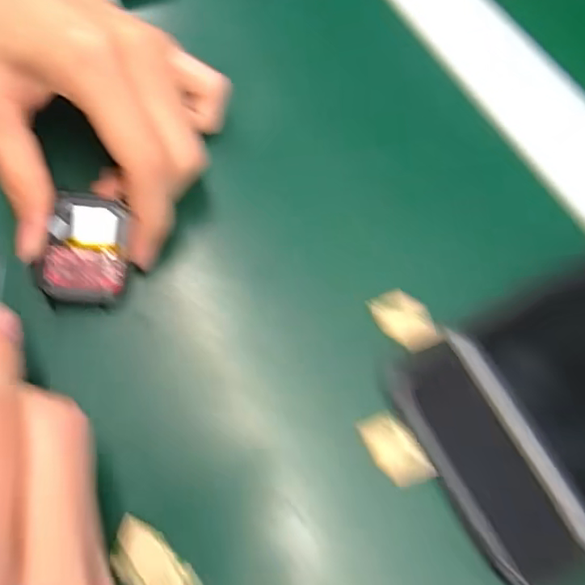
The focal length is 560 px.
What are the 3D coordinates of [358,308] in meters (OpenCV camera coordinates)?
(0.026, 0.002, 0.266)

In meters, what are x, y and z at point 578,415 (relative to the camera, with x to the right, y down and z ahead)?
(0.092, 0.035, 0.229)

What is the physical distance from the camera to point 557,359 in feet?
0.769

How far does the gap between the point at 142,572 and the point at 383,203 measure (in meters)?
0.178

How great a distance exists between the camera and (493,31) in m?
0.283

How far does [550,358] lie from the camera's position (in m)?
0.234

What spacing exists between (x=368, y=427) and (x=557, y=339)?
0.248 ft

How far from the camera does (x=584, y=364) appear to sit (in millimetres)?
235

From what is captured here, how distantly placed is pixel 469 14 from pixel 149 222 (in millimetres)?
202

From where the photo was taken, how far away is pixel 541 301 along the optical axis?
24.1 centimetres

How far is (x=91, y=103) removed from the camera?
19.1cm

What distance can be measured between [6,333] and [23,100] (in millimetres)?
95

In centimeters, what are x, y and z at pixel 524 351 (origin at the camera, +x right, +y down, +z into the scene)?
(8.0, 1.6, 23.4)

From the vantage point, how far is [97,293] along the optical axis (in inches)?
9.09

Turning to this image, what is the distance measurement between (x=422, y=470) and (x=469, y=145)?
0.136m

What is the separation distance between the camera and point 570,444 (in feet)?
0.744

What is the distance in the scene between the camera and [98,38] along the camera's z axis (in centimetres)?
18.2
